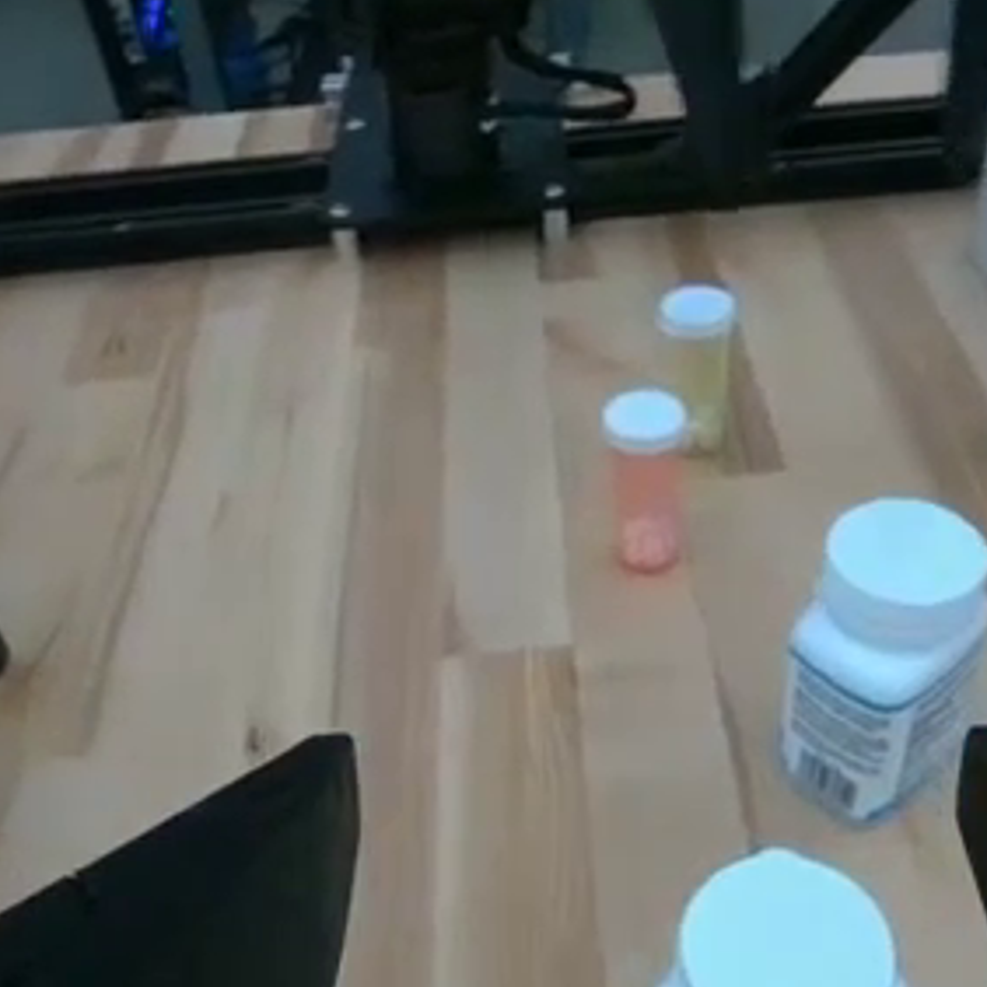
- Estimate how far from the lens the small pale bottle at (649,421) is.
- About 36.2 cm.
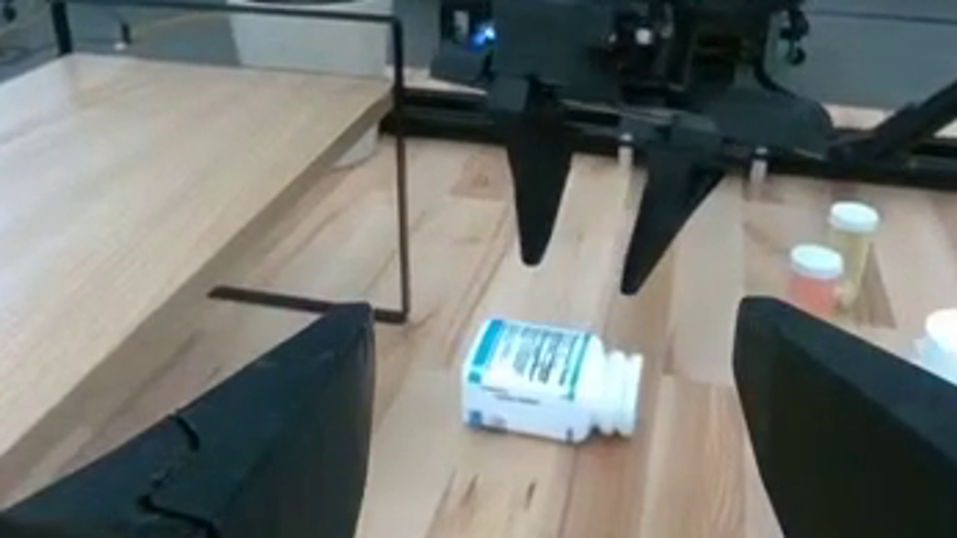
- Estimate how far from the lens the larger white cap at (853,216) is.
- About 52.4 cm.
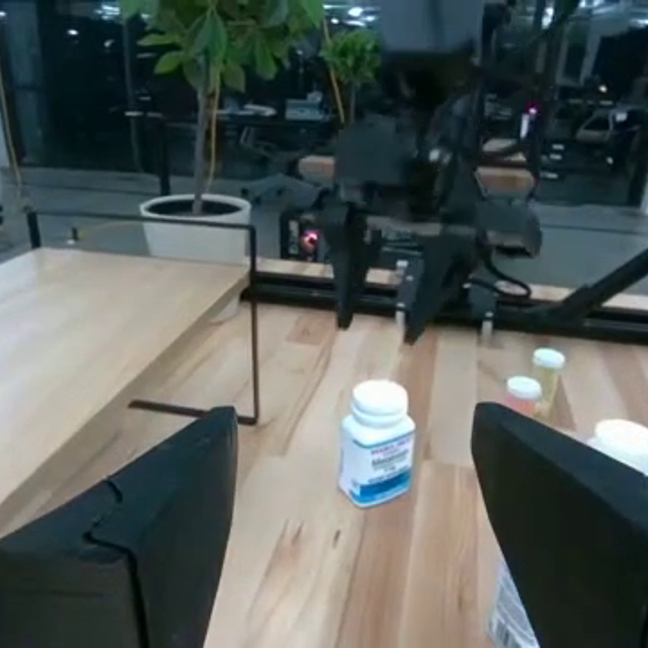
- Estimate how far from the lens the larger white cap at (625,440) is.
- About 37.0 cm.
